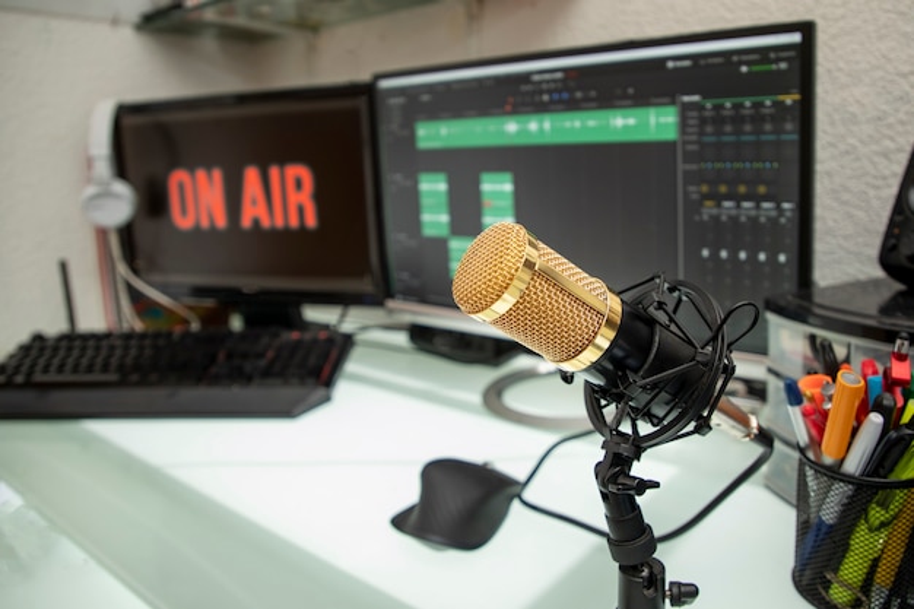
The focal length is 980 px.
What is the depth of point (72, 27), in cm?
139.6
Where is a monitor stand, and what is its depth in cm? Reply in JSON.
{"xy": [463, 345], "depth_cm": 124.5}
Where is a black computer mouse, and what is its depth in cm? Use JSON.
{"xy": [459, 504], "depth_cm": 79.5}
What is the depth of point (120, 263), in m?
1.46
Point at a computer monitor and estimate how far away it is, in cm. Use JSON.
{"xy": [606, 162], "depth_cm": 98.6}
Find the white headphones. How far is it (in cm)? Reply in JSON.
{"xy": [102, 177], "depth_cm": 134.5}
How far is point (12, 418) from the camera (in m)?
1.06
